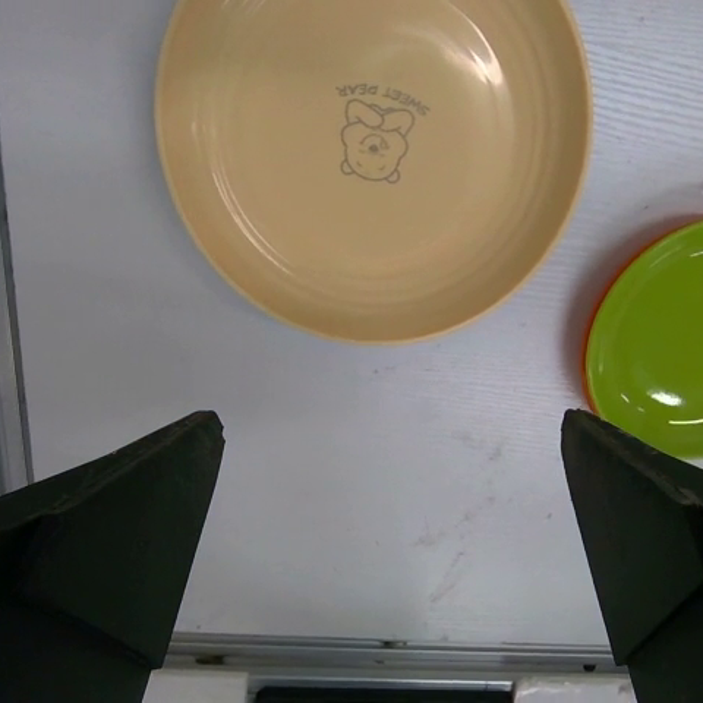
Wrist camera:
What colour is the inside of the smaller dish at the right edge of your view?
The inside of the smaller dish is bright green.
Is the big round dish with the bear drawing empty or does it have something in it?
Empty
The tan plate at [378, 161] — how far ahead of the fingertips along the approach axis? Tell me briefly.
Estimated 17.2 cm.
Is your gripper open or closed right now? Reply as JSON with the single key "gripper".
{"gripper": "open"}
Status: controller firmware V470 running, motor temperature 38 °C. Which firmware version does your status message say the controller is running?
The controller is running firmware V470.
Give the lateral move that would center the gripper on the tan plate at [378, 161]. Reply in plain English.
0.9 cm left to line up with the tan plate at [378, 161].
